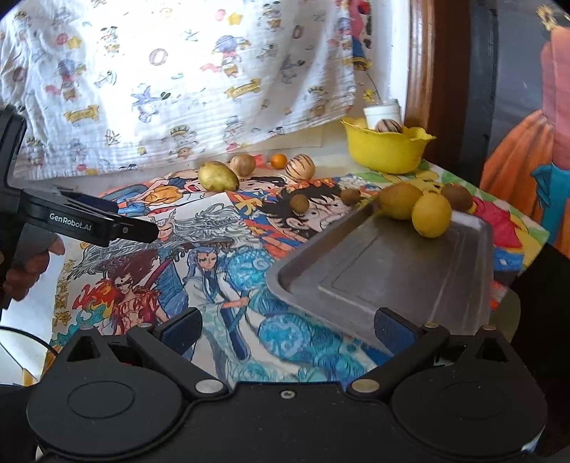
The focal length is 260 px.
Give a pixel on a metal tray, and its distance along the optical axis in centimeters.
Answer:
(391, 270), 27.3 centimeters

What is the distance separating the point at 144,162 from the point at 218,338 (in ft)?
1.26

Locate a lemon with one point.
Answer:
[431,214]

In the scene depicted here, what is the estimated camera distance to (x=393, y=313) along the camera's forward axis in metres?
0.11

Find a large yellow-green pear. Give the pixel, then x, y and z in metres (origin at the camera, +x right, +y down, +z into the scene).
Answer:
(217, 176), at (-0.115, -0.113, 0.417)

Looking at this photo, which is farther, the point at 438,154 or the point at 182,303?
the point at 438,154

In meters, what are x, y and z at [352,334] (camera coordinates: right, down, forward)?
(0.048, 0.066, 0.186)

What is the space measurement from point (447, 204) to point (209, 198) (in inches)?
13.54

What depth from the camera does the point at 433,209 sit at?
0.30m

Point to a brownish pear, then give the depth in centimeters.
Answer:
(399, 200), 34.5 centimeters

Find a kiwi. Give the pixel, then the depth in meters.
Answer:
[456,197], 0.385 meters

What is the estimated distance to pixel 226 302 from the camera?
236 mm

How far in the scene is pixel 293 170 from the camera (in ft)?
1.52

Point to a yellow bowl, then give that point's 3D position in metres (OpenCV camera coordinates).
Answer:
(386,149), at (0.197, -0.191, 0.481)

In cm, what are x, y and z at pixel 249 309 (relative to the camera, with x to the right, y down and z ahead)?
(-3.4, 5.6, 22.8)

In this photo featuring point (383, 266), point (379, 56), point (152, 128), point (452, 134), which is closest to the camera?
point (383, 266)

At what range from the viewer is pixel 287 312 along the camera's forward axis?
22.2cm

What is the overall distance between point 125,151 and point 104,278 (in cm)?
28.2

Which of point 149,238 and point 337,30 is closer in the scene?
point 149,238

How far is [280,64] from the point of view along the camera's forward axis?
1.460 ft

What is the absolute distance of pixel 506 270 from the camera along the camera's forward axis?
0.24 meters

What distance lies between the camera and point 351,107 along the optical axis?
576mm

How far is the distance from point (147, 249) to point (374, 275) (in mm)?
260
